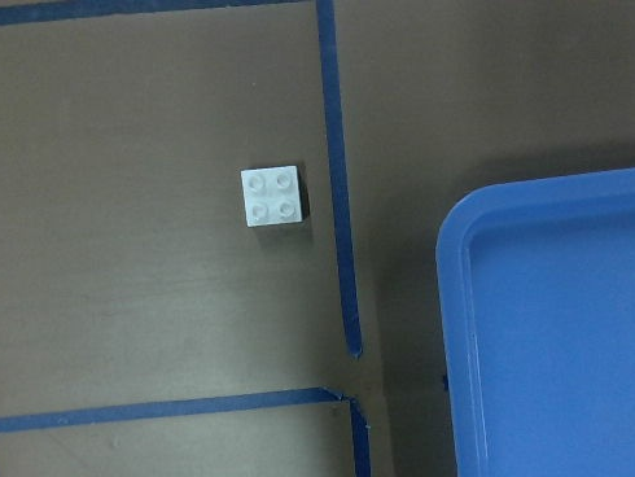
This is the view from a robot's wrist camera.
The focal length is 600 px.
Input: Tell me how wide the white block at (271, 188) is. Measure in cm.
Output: 3.2
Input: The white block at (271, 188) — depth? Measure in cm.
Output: 34.2
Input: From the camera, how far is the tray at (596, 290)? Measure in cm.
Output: 35.9
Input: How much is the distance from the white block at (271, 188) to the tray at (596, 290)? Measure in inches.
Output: 8.0
